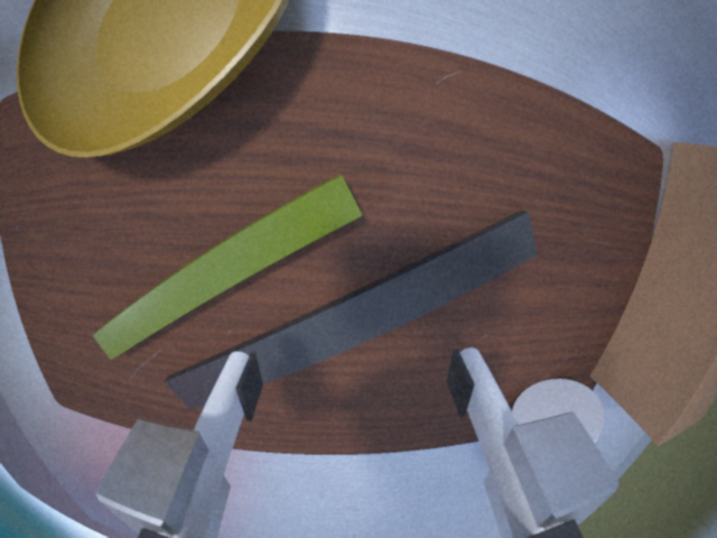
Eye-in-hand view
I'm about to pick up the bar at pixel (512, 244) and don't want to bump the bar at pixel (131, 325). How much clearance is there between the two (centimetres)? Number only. 3
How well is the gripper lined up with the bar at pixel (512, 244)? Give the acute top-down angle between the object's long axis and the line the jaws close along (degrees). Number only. 25
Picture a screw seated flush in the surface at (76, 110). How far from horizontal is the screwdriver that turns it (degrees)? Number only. 48
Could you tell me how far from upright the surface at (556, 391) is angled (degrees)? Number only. 0
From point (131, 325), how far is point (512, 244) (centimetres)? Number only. 19
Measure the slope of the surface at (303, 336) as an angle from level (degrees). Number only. 0
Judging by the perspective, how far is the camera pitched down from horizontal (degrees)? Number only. 69
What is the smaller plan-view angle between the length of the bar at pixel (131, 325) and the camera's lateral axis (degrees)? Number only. 27
